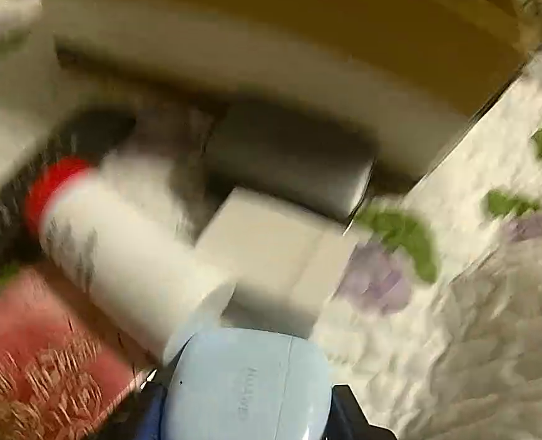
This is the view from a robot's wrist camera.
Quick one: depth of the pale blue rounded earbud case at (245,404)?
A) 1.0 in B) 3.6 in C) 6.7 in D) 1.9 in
B) 3.6 in

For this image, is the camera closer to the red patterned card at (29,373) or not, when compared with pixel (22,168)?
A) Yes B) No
A) Yes

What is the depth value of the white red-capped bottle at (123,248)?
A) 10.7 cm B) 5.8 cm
A) 10.7 cm

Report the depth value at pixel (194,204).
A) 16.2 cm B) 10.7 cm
A) 16.2 cm

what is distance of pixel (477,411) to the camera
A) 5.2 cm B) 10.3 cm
B) 10.3 cm

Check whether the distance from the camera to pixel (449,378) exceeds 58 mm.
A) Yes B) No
A) Yes

